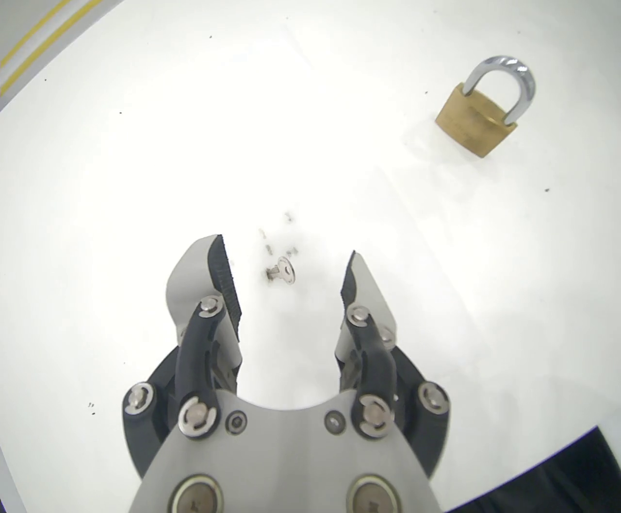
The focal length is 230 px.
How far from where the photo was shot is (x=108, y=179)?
213mm

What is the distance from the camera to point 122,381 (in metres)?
0.189

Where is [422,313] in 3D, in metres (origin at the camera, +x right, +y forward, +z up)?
(0.088, 0.156, -0.037)

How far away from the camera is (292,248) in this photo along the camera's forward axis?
0.176 meters

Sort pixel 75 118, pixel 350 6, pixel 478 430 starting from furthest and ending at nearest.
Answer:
pixel 75 118 → pixel 350 6 → pixel 478 430

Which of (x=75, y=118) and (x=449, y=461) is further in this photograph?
(x=75, y=118)

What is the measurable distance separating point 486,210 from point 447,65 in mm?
123

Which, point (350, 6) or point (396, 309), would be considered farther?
point (350, 6)

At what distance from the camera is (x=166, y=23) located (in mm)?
223

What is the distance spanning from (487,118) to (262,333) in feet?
0.677

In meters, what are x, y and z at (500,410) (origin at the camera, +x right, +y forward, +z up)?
(0.137, 0.141, -0.100)

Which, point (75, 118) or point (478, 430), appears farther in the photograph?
point (75, 118)

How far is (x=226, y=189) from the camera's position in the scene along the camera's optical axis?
0.191 metres

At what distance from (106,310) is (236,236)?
0.451 ft

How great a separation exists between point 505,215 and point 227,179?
21.1 cm

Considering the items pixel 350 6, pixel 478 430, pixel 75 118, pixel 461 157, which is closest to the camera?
pixel 478 430

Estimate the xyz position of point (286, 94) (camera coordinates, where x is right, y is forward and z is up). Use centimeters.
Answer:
(-0.6, 19.2, 14.0)

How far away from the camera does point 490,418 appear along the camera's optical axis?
142 mm

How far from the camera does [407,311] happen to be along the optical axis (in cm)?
15.8

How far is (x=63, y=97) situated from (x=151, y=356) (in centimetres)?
30.6

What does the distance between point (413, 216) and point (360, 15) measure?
18.9cm

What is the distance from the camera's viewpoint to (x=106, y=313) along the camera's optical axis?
19.9 centimetres

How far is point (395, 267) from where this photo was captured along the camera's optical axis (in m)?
0.163
